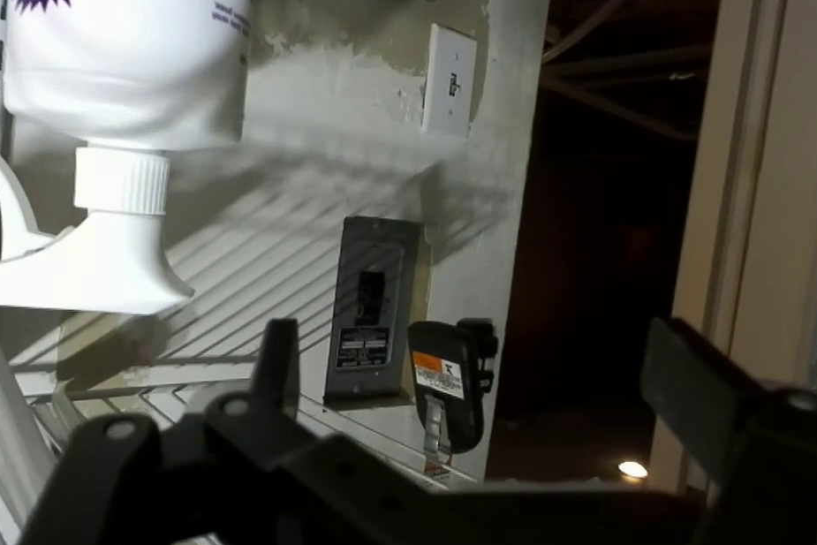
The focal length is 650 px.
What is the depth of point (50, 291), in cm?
22.1
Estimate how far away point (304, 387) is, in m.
0.619
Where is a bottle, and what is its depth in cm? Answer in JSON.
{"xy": [132, 4], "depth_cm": 19.4}
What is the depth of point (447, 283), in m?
0.727
